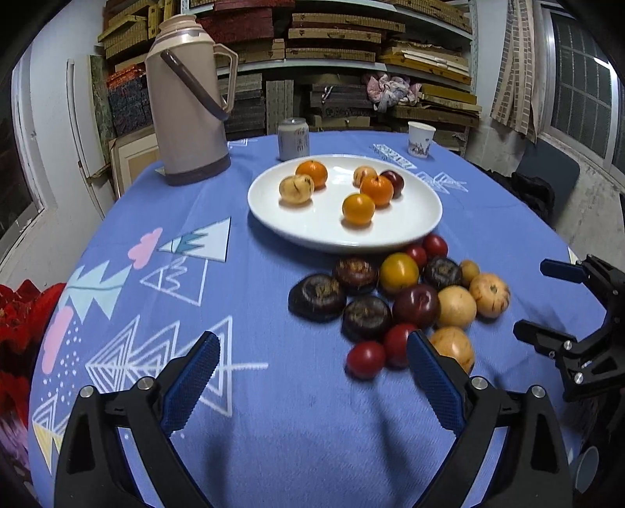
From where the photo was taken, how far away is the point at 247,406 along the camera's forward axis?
144 millimetres

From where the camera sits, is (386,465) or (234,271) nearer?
(386,465)

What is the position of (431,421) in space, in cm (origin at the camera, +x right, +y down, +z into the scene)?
(8.4, 11.0, 13.0)

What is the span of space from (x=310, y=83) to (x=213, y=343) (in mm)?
1526

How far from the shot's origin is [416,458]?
0.111 meters

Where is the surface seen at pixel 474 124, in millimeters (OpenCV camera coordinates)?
(1151, -1018, 1215)

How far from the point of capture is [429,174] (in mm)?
442

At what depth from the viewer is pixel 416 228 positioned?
0.275m

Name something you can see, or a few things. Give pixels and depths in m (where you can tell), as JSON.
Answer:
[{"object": "tall beige thermos", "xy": [187, 109], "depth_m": 0.330}, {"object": "white plate", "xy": [390, 234]}, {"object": "drink can", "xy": [293, 133], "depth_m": 0.422}, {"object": "paper cup", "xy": [421, 140], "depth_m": 0.491}]

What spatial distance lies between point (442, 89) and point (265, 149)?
1.415m

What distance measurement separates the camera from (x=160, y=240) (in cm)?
28.7

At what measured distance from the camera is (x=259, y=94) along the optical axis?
1.093m

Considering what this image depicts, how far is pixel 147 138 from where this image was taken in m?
1.000

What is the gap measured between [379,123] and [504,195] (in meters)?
1.211

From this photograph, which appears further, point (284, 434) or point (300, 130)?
point (300, 130)

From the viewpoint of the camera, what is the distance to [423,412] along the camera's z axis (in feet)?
0.448

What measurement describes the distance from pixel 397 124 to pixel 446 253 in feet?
4.590

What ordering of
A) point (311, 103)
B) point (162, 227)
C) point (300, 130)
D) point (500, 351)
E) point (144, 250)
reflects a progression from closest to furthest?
point (500, 351), point (144, 250), point (162, 227), point (300, 130), point (311, 103)
